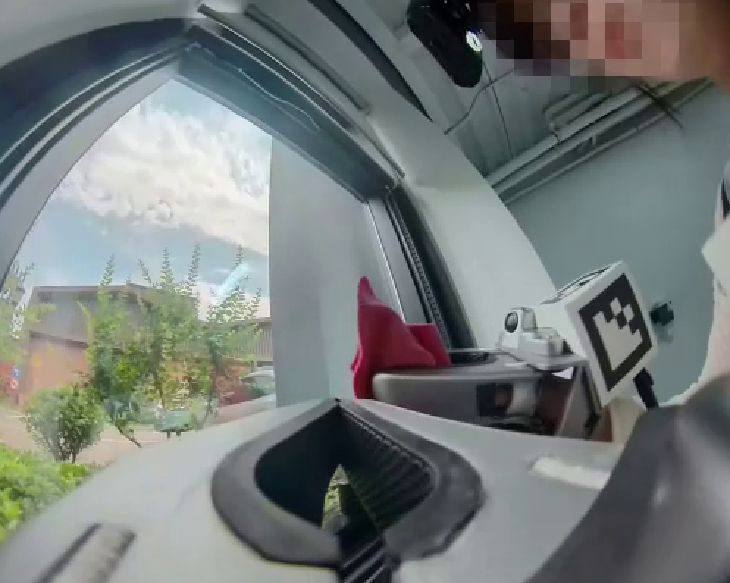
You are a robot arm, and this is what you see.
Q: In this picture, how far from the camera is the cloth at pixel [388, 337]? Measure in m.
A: 0.153
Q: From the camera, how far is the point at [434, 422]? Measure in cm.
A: 8.4
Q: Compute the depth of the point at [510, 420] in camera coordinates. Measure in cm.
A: 11.2
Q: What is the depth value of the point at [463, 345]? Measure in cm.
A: 52.8
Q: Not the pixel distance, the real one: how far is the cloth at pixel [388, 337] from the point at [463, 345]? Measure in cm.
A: 45.1
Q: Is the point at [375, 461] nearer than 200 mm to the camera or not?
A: yes
